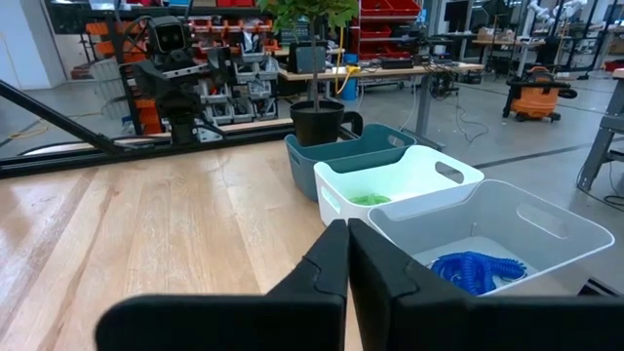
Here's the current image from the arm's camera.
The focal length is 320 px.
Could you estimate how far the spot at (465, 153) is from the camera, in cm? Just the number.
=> 282.8
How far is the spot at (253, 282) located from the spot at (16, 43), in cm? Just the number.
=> 560.1
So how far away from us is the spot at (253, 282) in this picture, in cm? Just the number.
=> 34.7
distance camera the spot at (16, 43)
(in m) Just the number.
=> 4.047
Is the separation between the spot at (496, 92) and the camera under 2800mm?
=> no
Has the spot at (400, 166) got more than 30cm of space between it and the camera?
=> yes
